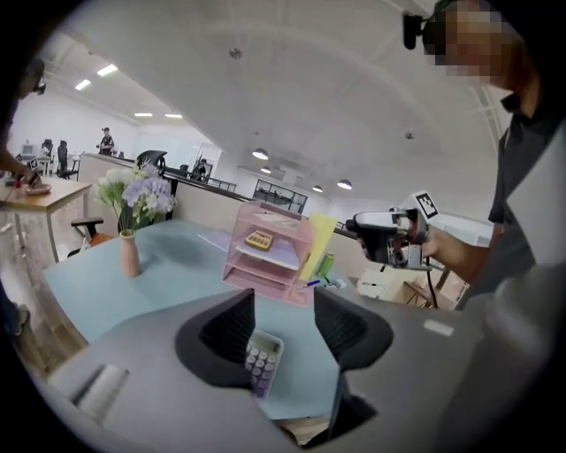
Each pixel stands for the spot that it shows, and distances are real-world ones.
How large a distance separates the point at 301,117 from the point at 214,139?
2.741 m

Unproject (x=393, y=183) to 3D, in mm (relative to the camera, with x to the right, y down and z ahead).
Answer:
(3581, -1344, 3626)

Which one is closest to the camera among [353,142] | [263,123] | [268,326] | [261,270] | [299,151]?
[268,326]

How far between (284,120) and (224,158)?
123.01 inches

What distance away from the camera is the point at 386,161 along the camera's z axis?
3.568 m

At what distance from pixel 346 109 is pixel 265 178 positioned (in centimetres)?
575.1

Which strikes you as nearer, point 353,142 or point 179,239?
point 179,239

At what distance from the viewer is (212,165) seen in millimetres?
4829

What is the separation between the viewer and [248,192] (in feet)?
24.793

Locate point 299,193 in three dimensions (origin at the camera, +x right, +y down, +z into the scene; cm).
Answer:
(84.0, -186.6, 795.7)

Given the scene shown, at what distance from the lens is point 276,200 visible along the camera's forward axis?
789.1 centimetres

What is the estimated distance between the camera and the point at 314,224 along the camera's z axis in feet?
1.784

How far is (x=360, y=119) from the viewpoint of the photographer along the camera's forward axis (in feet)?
8.091

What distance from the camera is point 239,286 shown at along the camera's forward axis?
43.5 centimetres

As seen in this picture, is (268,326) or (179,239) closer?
(268,326)

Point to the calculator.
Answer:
[263,361]

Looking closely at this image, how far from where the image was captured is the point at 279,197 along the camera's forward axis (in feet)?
25.860

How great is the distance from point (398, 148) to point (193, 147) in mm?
6952
